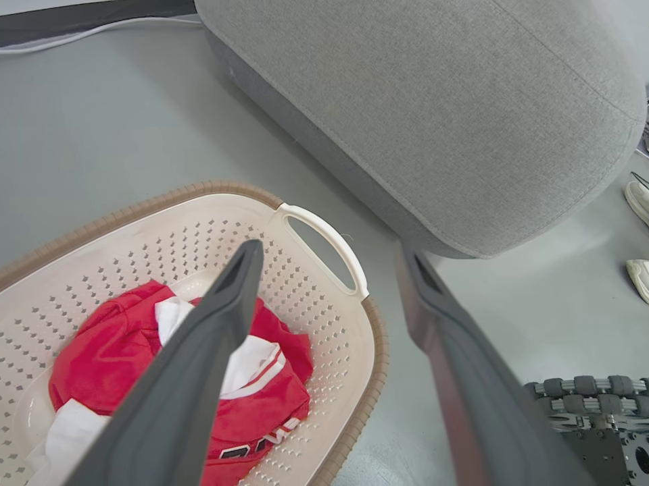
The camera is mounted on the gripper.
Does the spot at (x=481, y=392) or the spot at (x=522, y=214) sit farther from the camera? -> the spot at (x=522, y=214)
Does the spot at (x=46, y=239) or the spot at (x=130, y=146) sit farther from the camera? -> the spot at (x=130, y=146)
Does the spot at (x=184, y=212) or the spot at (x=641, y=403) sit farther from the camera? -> the spot at (x=641, y=403)
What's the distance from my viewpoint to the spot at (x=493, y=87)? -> The camera is 10.9 inches from the spot at (x=493, y=87).
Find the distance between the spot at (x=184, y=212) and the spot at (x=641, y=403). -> It's about 17.4 inches.
